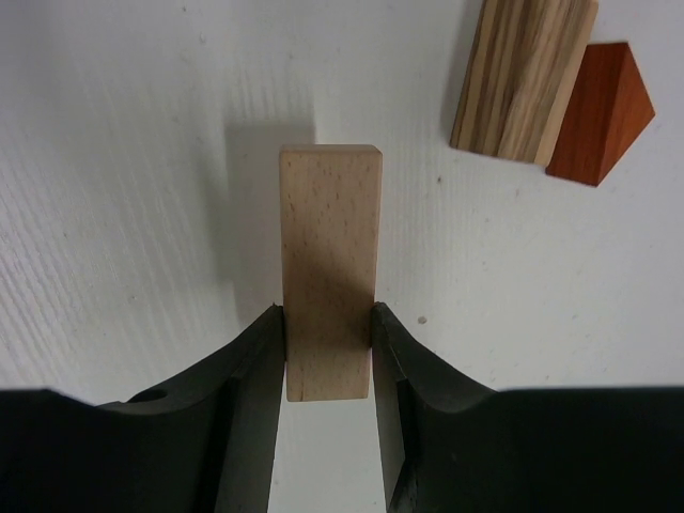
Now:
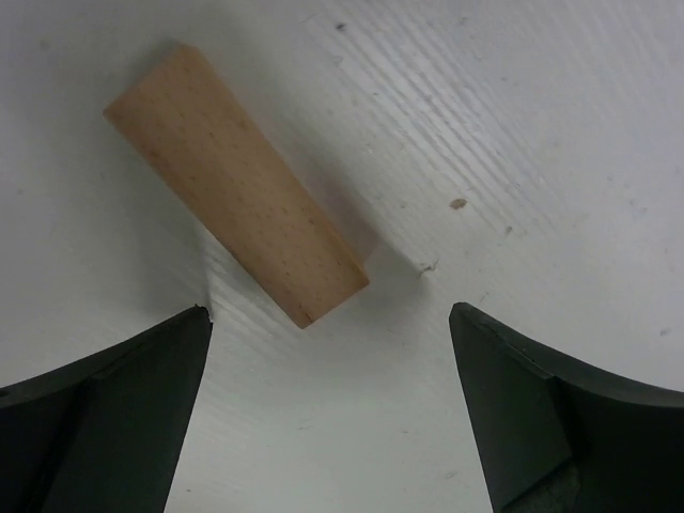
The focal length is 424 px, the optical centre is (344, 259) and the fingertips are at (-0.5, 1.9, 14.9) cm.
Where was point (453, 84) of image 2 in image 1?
[461, 250]
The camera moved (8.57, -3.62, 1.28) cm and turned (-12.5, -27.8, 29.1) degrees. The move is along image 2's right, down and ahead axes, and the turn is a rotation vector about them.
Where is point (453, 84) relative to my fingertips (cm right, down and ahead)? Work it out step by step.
In image 1: (461, 250)
Lens distortion: small
Without the rotation = (461, 250) rotated by (12.5, 27.8, -29.1) degrees = (688, -3)
Parallax in x = 688 - 453 = 235 px
Pixels from centre = 688 - 344 = 344 px
Depth = (focal length * move right - pixels from centre * move ahead) / parallax = (424 * 8.57 - 344 * 1.28) / 235 = (3633.68 - 440.32) / 235 = 3193.36 / 235 = 13.6 cm
Right of the camera = (x - centre x) * depth / focal length = (453 - 344) * 13.6 / 424 = 3.5 cm
Down from the camera = (y - centre y) * depth / focal length = (84 - 259) * 13.6 / 424 = -5.6 cm
From the fingertips = (right, down, depth) - fingertips = (3.5, -5.6, 13.6) - (-0.5, 1.9, 14.9) = (4.0, -7.5, -1.3) cm
Between the fingers? no
